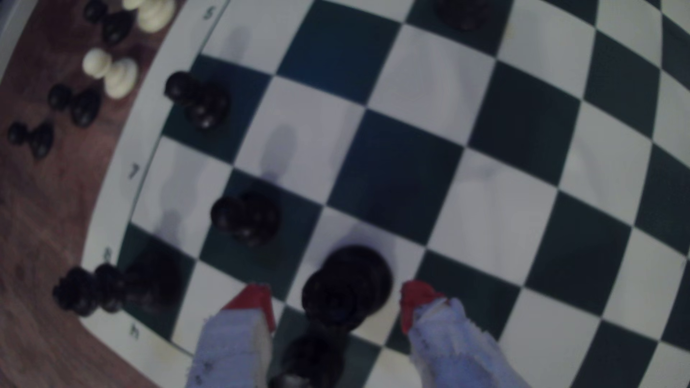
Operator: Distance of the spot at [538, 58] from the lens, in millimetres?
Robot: 148 mm.
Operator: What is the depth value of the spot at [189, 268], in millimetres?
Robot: 152 mm.
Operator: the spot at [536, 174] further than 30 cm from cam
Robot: No.
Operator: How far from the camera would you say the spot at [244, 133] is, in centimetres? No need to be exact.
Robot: 15 cm.
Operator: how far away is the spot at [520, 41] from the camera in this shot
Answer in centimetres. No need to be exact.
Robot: 15 cm.
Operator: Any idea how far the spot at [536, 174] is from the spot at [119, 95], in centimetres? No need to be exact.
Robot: 17 cm.
